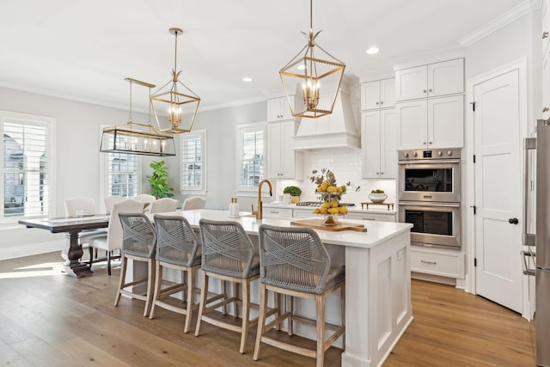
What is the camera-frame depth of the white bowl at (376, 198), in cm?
487.5
